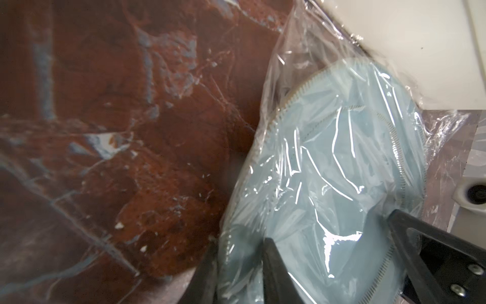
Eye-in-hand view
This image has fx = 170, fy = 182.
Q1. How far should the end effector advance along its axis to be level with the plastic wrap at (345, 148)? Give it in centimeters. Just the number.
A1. 4

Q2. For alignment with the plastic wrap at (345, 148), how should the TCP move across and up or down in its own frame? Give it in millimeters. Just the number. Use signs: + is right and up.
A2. (+69, +38)

